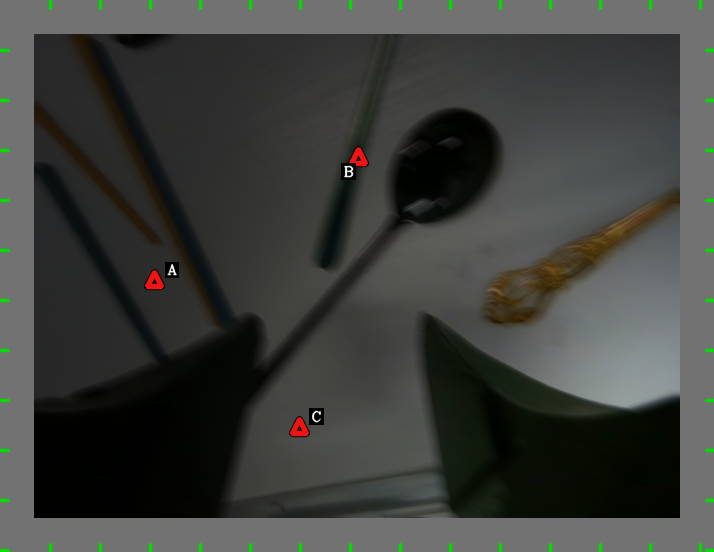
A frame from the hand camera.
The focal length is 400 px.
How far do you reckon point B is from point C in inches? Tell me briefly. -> Close to 6.1 inches.
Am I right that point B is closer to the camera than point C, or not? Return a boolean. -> true
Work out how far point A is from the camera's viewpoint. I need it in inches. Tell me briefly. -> 8.8 inches.
